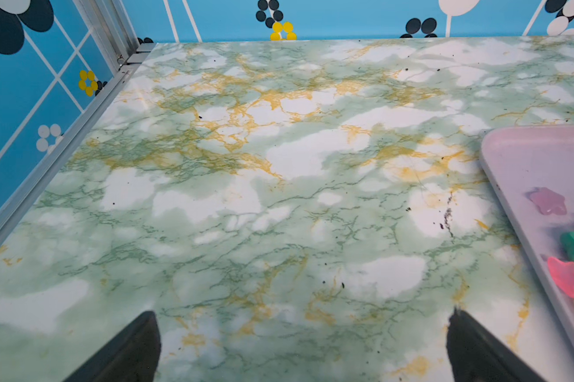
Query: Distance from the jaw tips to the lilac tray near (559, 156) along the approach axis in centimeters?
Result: 15.2 cm
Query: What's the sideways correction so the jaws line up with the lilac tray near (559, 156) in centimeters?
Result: right by 21.3 cm
